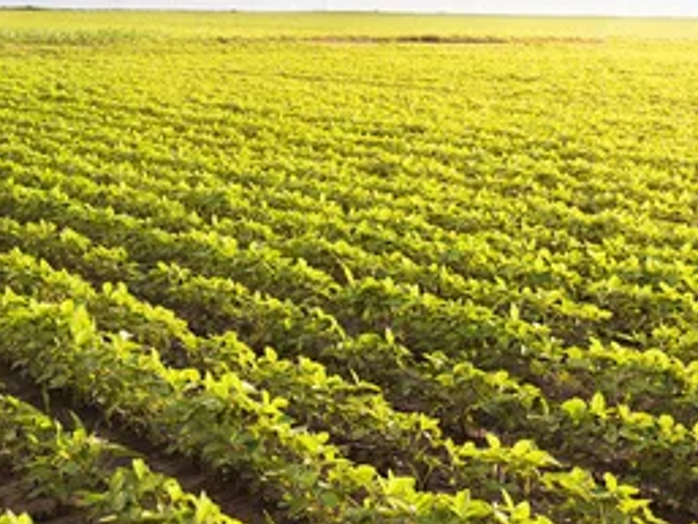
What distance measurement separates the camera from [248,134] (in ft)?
68.4

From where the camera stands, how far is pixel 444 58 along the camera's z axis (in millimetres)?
47733

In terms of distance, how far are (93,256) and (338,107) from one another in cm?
1557

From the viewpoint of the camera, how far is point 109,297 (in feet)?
29.7

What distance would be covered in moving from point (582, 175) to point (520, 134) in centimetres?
424

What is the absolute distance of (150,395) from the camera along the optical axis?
7.00 metres

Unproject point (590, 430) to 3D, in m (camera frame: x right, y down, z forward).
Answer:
(1.49, 1.04, 6.79)

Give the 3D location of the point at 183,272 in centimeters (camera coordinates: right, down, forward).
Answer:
(-159, 10, 1008)

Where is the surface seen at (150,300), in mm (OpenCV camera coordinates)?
(-1918, 367, 10175)

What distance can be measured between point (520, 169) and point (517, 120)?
6.79 metres

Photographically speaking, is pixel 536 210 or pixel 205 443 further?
pixel 536 210

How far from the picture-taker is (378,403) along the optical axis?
6845mm

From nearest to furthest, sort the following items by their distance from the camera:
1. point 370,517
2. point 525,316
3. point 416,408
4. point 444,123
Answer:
point 370,517, point 416,408, point 525,316, point 444,123

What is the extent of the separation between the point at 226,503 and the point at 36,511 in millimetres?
1125

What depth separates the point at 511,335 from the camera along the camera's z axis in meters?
8.44

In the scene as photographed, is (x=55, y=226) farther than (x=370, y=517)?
Yes

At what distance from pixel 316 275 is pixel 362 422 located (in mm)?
3276

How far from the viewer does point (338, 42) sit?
63480 mm

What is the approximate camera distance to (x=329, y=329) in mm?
8450

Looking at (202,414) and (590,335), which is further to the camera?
(590,335)

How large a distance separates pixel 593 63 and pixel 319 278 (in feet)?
123

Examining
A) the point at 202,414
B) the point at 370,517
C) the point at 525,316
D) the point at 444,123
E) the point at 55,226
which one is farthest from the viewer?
the point at 444,123

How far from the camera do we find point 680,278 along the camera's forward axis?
34.4 ft
